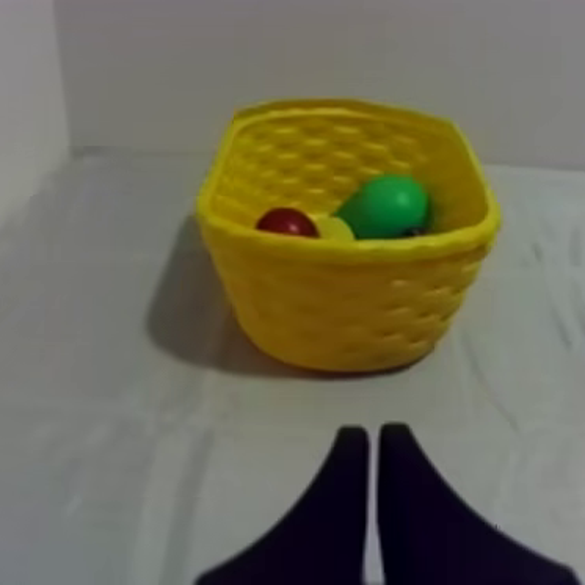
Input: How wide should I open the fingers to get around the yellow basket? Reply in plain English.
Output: Width-wise, the yellow basket comes in at 168 mm.
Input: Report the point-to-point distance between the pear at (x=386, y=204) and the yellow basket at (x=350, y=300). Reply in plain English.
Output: Between the pear and the yellow basket, the distance is 147 mm.
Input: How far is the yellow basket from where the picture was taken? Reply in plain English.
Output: The range from the camera to the yellow basket is 332 mm.
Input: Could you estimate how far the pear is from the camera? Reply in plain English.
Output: From where the picture was taken, the pear is about 458 mm away.
